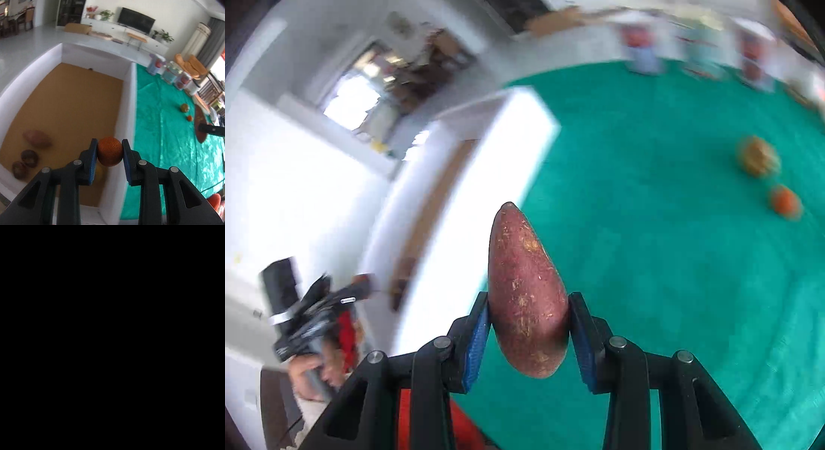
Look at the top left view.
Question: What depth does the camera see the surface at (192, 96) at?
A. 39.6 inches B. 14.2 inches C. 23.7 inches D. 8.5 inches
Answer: C. 23.7 inches

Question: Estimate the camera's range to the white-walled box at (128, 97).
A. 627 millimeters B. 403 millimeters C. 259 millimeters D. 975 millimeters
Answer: C. 259 millimeters

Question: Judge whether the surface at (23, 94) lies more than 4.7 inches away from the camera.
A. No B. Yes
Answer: B. Yes

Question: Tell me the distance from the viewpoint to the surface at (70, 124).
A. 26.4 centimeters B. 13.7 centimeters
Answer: A. 26.4 centimeters

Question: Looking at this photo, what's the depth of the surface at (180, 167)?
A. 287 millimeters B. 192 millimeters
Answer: A. 287 millimeters

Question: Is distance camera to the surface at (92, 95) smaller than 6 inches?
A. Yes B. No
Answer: B. No

